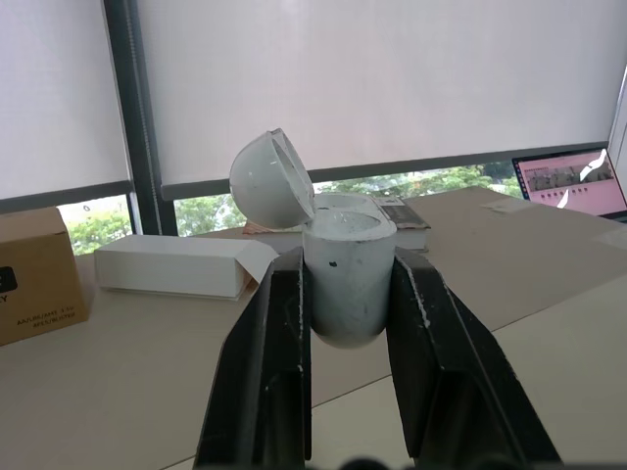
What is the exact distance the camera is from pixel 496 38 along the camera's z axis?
88.3 cm

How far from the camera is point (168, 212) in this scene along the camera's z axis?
672 millimetres

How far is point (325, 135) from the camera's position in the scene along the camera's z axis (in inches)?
30.67

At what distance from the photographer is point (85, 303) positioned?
1.230 ft

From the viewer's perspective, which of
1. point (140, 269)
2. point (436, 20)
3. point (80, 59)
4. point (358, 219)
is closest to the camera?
point (358, 219)

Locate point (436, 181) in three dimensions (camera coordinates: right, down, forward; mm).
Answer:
(304, -139, 986)

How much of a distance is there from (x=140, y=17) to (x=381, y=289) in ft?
2.25

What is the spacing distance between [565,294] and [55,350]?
0.47 metres

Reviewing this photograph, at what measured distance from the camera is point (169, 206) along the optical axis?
0.67m

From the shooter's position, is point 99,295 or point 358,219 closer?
point 358,219

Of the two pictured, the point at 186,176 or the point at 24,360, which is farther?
the point at 186,176

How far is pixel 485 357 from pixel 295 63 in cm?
74.1

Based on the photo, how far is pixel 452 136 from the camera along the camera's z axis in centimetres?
91.3

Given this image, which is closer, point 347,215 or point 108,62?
point 347,215

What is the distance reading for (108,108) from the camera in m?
0.64

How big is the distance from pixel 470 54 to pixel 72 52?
0.79 meters

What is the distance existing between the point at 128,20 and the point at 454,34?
25.66 inches

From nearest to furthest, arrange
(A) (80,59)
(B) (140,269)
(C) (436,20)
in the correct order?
(B) (140,269)
(A) (80,59)
(C) (436,20)

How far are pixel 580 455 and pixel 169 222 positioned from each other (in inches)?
24.91

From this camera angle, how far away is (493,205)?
26.32 inches

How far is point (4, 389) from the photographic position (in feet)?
0.87

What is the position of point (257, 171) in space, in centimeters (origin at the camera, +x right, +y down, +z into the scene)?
(-1.2, -1.3, 7.8)

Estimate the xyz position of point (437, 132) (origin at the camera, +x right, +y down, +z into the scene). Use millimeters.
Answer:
(278, -240, 893)
